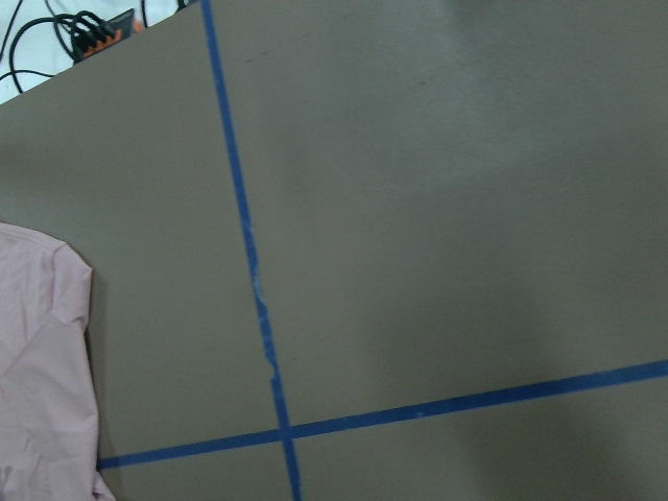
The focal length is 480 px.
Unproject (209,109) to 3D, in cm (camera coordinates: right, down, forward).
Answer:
(-11.6, -12.9, 44.5)

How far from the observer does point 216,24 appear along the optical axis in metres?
0.45

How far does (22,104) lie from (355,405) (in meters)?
0.48

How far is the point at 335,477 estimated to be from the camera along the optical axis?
1.241 ft

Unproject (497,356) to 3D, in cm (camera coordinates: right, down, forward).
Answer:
(11.6, 7.7, 34.5)

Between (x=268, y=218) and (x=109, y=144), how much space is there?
7.79 inches

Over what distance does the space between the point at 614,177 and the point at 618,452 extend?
0.600ft

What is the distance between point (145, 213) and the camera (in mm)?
461

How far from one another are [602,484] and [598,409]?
4.9 centimetres

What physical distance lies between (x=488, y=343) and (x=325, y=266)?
0.14m

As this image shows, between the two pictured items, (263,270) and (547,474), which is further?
(263,270)

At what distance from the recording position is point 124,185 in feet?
1.55

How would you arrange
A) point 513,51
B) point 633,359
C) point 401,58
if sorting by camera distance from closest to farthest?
1. point 633,359
2. point 513,51
3. point 401,58

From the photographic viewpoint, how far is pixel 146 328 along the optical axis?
17.72 inches

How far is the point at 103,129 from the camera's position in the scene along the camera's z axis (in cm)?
48.6

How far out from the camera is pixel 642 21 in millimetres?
330

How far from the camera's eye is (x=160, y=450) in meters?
0.43

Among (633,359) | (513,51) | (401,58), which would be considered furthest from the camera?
(401,58)

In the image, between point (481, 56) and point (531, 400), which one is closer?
point (531, 400)

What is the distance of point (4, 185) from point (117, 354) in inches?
9.50

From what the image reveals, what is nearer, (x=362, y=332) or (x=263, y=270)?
(x=362, y=332)

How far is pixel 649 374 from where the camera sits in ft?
1.03

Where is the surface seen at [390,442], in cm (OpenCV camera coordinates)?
(4.2, 14.6, 36.6)
